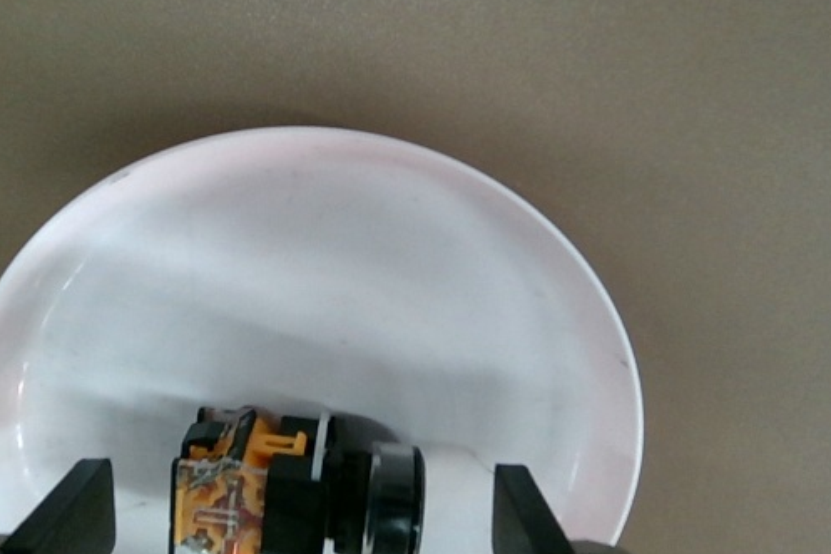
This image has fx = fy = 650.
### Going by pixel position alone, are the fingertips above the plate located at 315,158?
No.

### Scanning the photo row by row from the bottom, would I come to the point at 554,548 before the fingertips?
Yes.

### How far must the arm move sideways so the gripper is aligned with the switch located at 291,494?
Left 4 millimetres.

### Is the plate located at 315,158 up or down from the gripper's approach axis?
Up.

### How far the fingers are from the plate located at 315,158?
Approximately 81 millimetres.

